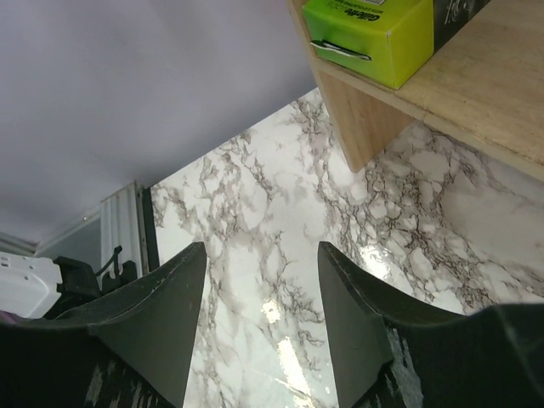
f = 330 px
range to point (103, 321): 6.6cm
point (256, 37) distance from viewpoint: 56.3cm
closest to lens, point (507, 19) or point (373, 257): point (507, 19)
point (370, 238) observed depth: 44.8cm
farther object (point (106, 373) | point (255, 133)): point (255, 133)
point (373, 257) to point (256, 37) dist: 40.8cm
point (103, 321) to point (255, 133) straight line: 59.6cm
